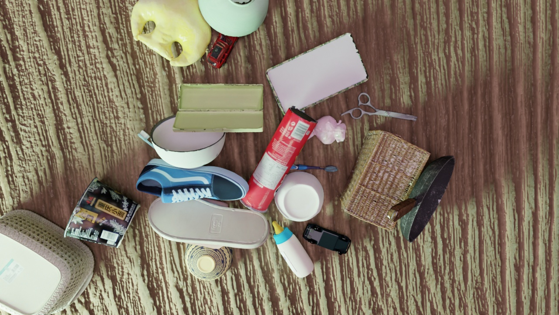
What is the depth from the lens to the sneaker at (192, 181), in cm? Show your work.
Opposite edges: (138, 177), (246, 192)
Real span parallel to the image plane ≈ 23.1 cm
Span in the image = √((246 − 138)² + (192 − 177)²) = 109 px
Focal length ≈ 400 px
Distance from the camera = focal length × real span ÷ span in the image = 400 × 23.1 ÷ 109 = 84.8 cm
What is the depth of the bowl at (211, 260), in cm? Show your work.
Opposite edges: (184, 260), (232, 260)
Real span parallel to the image plane ≈ 10.9 cm
Span in the image = 232 − 184 = 48 px
Distance from the camera = focal length × real span ÷ span in the image = 400 × 10.9 ÷ 48 = 90.8 cm
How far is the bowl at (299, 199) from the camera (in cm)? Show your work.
Opposite edges: (299, 171), (299, 221)
Real span parallel to the image plane ≈ 11.4 cm
Span in the image = 221 − 171 = 50 px
Distance from the camera = focal length × real span ÷ span in the image = 400 × 11.4 ÷ 50 = 91.2 cm
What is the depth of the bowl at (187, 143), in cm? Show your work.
Opposite edges: (151, 129), (220, 152)
Real span parallel to the image plane ≈ 15.4 cm
Span in the image = √((220 − 151)² + (152 − 129)²) = 73 px
Distance from the camera = focal length × real span ÷ span in the image = 400 × 15.4 ÷ 73 = 84.4 cm
